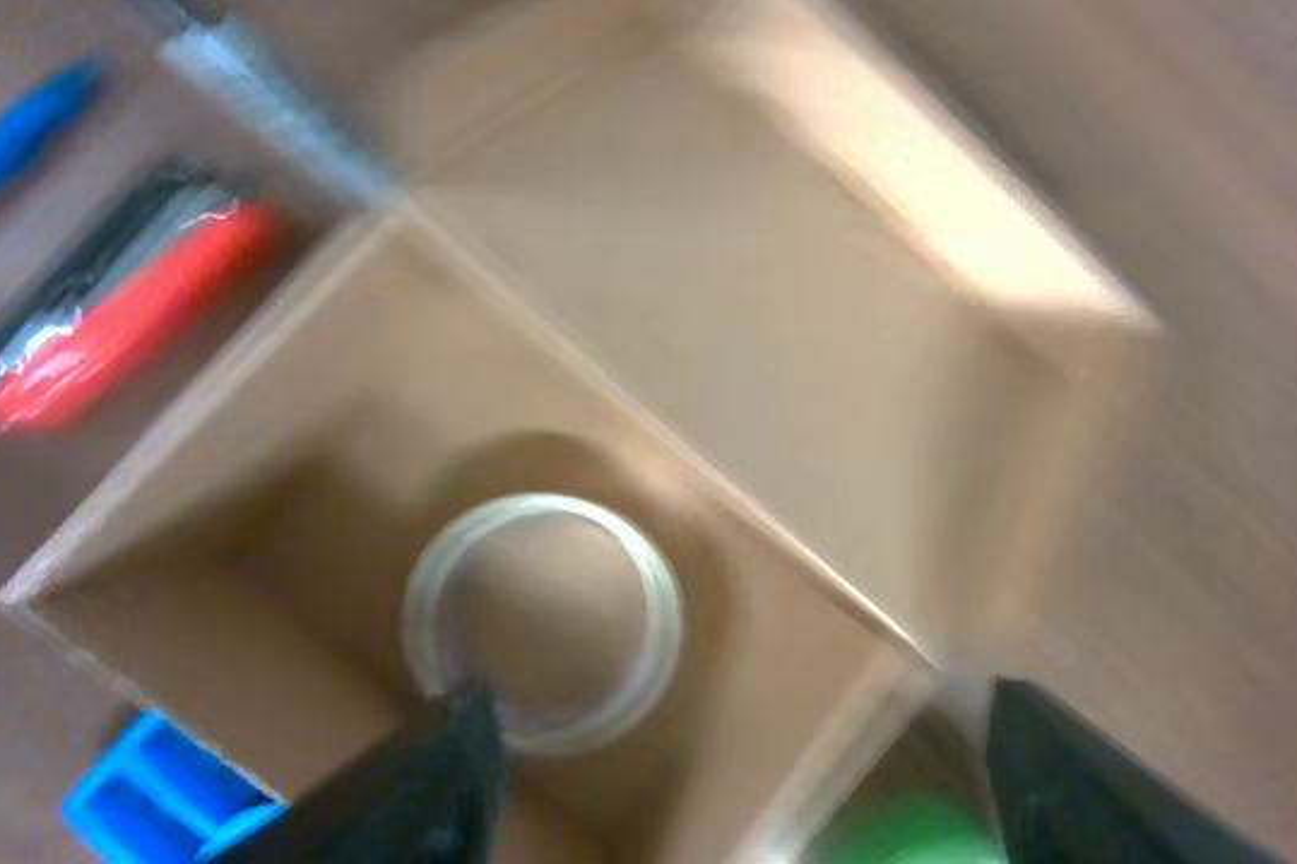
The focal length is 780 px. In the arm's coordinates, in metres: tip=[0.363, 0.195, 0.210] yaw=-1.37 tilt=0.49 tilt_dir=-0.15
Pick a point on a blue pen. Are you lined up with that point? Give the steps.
Blue pen: at (46, 109)
Where the gripper would land: (651, 534)
Gap right in the image ≈ -0.214 m
Gap up in the image ≈ 0.151 m
Image right, in the arm's axes = (cos(yaw), sin(yaw)) = (cos(-1.37), sin(-1.37)) = (0.199, -0.980)
Image up, in the arm's axes = (-sin(yaw), cos(yaw)) = (0.980, 0.199)
Move = gap right * image right + gap up * image up = -0.214 * (0.199, -0.980) + 0.151 * (0.980, 0.199) = (0.105, 0.240) m
New position = tip + move = (0.363, 0.195) + (0.105, 0.240) = (0.468, 0.435) m
Length of the move = sqrt(0.105^2 + 0.240^2) = 0.262 m
Lined up (within 0.02 m)? 0.262 >= 0.02, so no
